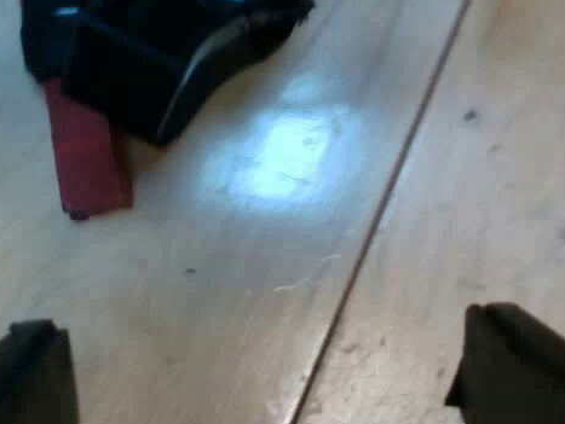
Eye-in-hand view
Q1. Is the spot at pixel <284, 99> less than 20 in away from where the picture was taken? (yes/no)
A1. yes

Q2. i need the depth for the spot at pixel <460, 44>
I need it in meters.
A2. 0.271

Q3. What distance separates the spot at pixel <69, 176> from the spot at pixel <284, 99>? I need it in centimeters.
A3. 8.2

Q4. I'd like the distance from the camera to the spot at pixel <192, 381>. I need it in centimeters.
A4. 26.2

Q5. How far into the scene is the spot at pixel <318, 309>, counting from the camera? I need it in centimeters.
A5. 26.5

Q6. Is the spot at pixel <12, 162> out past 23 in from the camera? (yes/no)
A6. no

